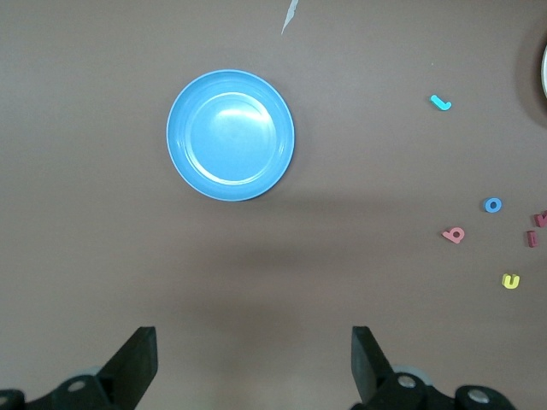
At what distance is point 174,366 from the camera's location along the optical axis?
2.035 ft

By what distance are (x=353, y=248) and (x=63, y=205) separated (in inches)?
19.70

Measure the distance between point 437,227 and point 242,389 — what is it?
18.12 inches

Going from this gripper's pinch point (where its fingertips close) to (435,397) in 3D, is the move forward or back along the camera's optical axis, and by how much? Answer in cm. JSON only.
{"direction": "back", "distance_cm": 6.2}

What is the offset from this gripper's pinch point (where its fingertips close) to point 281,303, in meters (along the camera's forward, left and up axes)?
(0.418, -0.020, -0.105)

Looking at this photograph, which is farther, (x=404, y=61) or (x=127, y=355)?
(x=404, y=61)

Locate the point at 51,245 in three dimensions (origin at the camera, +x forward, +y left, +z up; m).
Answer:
(0.580, 0.397, -0.065)

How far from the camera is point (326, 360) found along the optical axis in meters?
0.604

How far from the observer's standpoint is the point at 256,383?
619 millimetres

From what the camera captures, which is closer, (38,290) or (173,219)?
(173,219)

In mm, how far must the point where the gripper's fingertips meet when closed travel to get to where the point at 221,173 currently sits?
397

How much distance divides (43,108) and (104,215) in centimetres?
19.6

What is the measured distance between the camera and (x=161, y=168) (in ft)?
1.785

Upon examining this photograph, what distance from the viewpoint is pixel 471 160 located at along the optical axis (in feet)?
1.705

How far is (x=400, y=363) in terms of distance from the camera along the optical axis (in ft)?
1.970

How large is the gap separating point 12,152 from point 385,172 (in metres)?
0.618

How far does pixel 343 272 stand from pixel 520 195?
309 mm

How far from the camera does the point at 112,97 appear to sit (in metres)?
0.524

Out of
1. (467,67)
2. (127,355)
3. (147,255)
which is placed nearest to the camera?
(127,355)

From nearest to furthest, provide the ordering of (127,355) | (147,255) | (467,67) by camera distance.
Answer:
(127,355) → (467,67) → (147,255)

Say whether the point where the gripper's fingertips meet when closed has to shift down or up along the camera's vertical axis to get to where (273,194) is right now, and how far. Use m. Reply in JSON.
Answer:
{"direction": "up", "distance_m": 0.086}

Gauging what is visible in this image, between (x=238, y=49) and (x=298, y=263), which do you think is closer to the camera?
(x=238, y=49)

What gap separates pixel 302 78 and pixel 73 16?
0.362 metres

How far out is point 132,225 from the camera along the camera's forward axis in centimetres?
56.6

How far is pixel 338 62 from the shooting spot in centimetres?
49.9

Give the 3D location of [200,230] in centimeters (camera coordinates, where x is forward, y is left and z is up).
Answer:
(56.1, 12.8, -3.6)

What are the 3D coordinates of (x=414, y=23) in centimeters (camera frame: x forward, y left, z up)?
(48.2, -20.2, 27.2)
